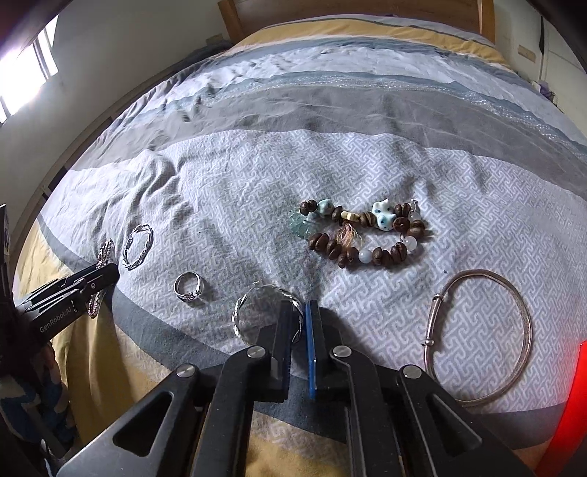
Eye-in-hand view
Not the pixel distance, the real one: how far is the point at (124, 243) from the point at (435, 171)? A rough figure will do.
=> 26 cm
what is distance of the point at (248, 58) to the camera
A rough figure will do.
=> 59 cm
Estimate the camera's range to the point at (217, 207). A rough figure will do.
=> 15 cm
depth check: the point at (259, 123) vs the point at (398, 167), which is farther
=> the point at (259, 123)
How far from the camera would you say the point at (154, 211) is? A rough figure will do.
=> 17 cm
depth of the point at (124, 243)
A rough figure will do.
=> 16 cm
